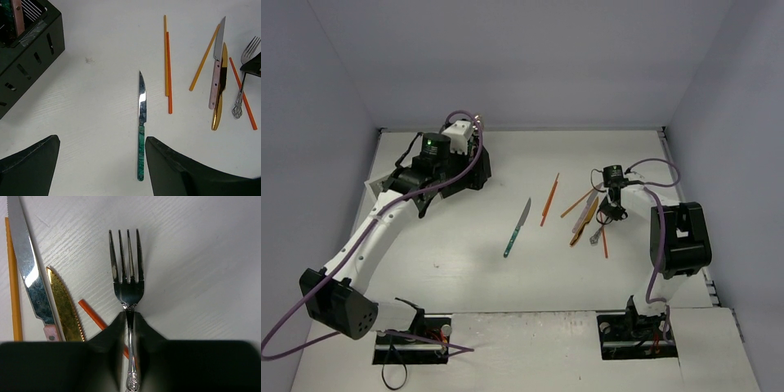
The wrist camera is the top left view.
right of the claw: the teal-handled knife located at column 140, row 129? yes
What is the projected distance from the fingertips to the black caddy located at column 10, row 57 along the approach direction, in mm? 130mm
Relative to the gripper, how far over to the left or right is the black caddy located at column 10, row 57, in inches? left 4.8in
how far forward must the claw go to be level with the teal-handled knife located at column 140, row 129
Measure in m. 0.150m
